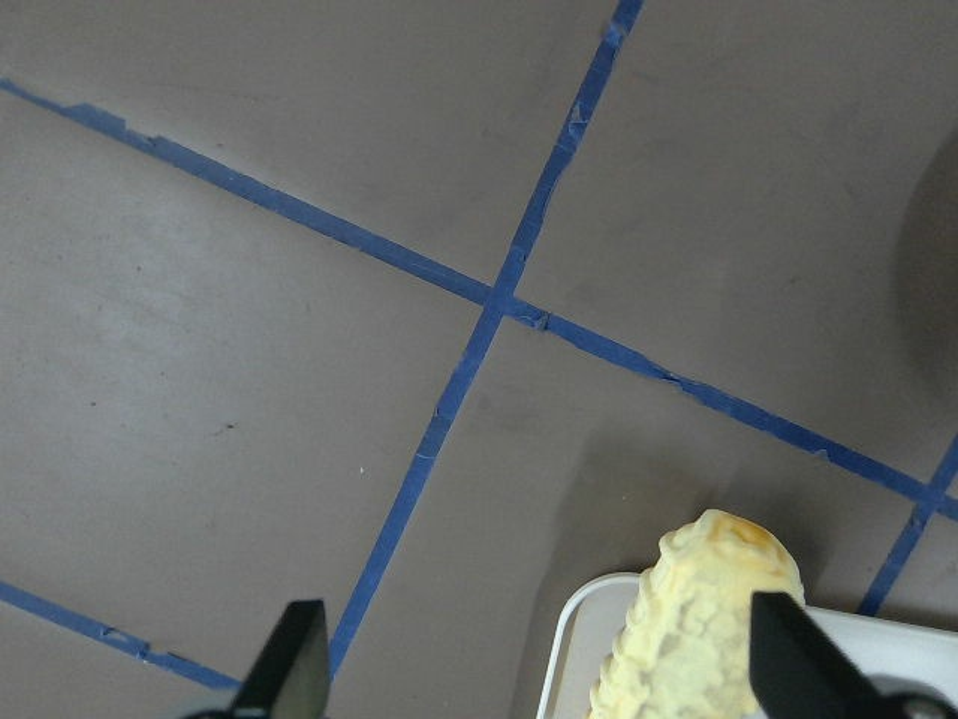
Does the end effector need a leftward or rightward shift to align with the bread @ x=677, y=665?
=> right
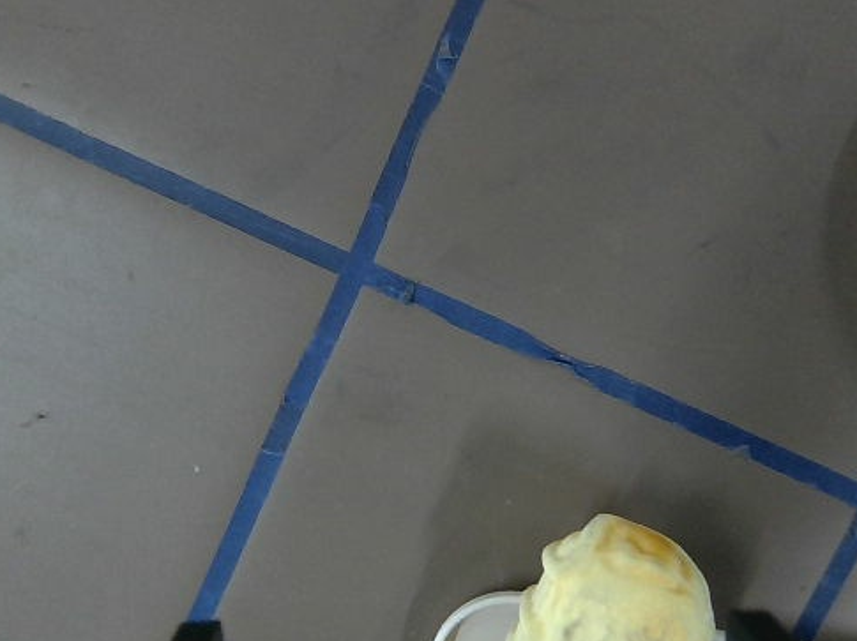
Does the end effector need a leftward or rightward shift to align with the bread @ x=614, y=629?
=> right
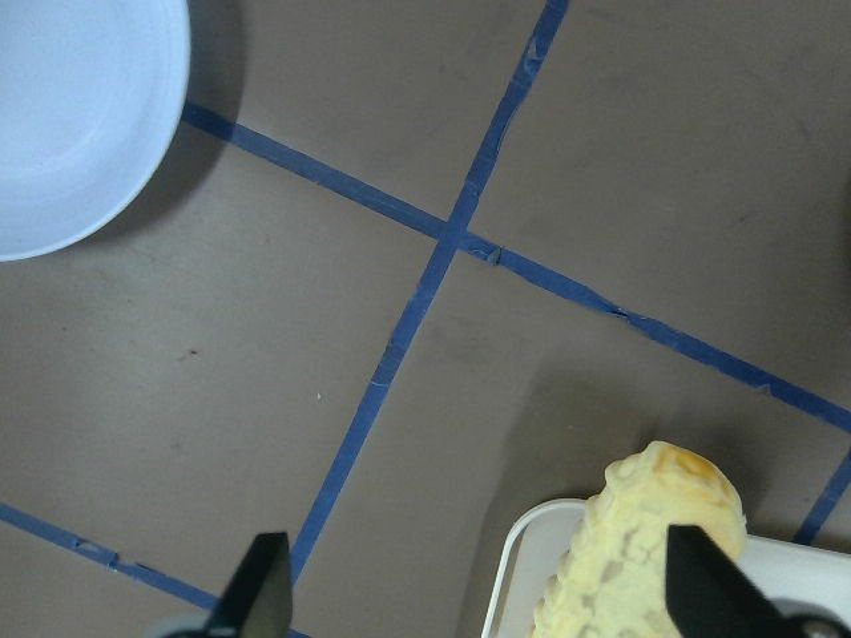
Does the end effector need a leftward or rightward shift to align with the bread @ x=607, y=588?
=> right
